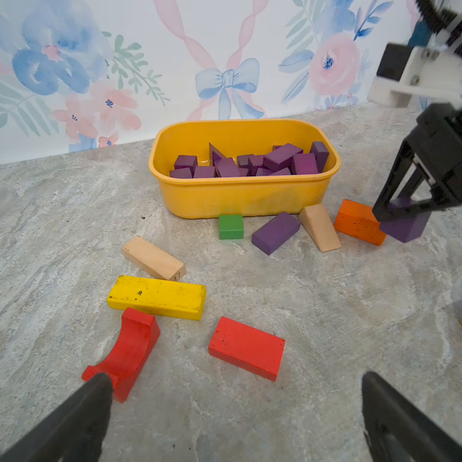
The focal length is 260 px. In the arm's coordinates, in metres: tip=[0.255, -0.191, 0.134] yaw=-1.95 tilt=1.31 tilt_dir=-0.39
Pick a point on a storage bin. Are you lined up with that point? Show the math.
Storage bin: pixel (245, 195)
Going straight down, the gripper lands at: (236, 456)
Gap right in the image: about 0.011 m
Gap up in the image: about 0.227 m
Image right, in the arm's axes = (cos(yaw), sin(yaw)) = (cos(-1.95), sin(-1.95)) = (-0.370, -0.929)
Image up, in the arm's axes = (-sin(yaw), cos(yaw)) = (0.929, -0.370)
Move = gap right * image right + gap up * image up = 0.011 * (-0.370, -0.929) + 0.227 * (0.929, -0.370) = (0.207, -0.094) m
Target = tip + move = (0.255, -0.191) + (0.207, -0.094) = (0.462, -0.285) m
Length of the move = sqrt(0.207^2 + (-0.094)^2) = 0.227 m
Lined up (within 0.02 m)? 0.227 >= 0.02, so no
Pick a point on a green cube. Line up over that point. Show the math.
Green cube: pixel (230, 226)
Going straight down, the gripper lands at: (236, 456)
Gap right in the image: about -0.007 m
Gap up in the image: about 0.206 m
Image right, in the arm's axes = (cos(yaw), sin(yaw)) = (cos(-1.95), sin(-1.95)) = (-0.370, -0.929)
Image up, in the arm's axes = (-sin(yaw), cos(yaw)) = (0.929, -0.370)
Move = gap right * image right + gap up * image up = -0.007 * (-0.370, -0.929) + 0.206 * (0.929, -0.370) = (0.194, -0.070) m
Target = tip + move = (0.255, -0.191) + (0.194, -0.070) = (0.449, -0.261) m
Length of the move = sqrt(0.194^2 + (-0.070)^2) = 0.206 m
Lined up already (within 0.02 m)? 0.206 >= 0.02, so no
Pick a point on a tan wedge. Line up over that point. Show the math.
Tan wedge: pixel (319, 228)
Going straight down, the gripper lands at: (236, 456)
Gap right in the image: about 0.102 m
Gap up in the image: about 0.203 m
Image right, in the arm's axes = (cos(yaw), sin(yaw)) = (cos(-1.95), sin(-1.95)) = (-0.370, -0.929)
Image up, in the arm's axes = (-sin(yaw), cos(yaw)) = (0.929, -0.370)
Move = gap right * image right + gap up * image up = 0.102 * (-0.370, -0.929) + 0.203 * (0.929, -0.370) = (0.151, -0.170) m
Target = tip + move = (0.255, -0.191) + (0.151, -0.170) = (0.406, -0.361) m
Length of the move = sqrt(0.151^2 + (-0.170)^2) = 0.227 m
Lined up already (within 0.02 m)? 0.227 >= 0.02, so no
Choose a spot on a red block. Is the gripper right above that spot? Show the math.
Red block: pixel (247, 347)
Going straight down, the gripper lands at: (236, 456)
Gap right in the image: about 0.009 m
Gap up in the image: about 0.065 m
Image right, in the arm's axes = (cos(yaw), sin(yaw)) = (cos(-1.95), sin(-1.95)) = (-0.370, -0.929)
Image up, in the arm's axes = (-sin(yaw), cos(yaw)) = (0.929, -0.370)
Move = gap right * image right + gap up * image up = 0.009 * (-0.370, -0.929) + 0.065 * (0.929, -0.370) = (0.057, -0.032) m
Target = tip + move = (0.255, -0.191) + (0.057, -0.032) = (0.312, -0.223) m
Length of the move = sqrt(0.057^2 + (-0.032)^2) = 0.065 m
Lined up (within 0.02 m)? 0.065 >= 0.02, so no
